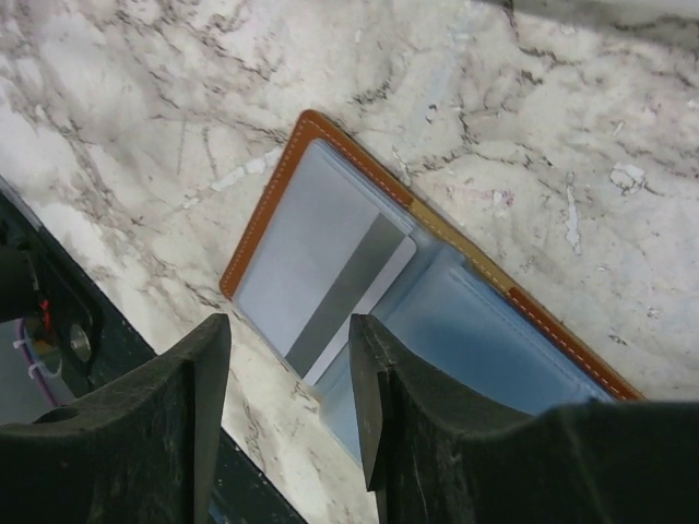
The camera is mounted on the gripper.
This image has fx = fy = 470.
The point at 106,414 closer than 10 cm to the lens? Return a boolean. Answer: True
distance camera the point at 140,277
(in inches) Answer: 11.5 in.
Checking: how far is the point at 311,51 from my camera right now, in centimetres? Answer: 18.3 cm.
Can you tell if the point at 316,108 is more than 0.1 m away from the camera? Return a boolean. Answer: True
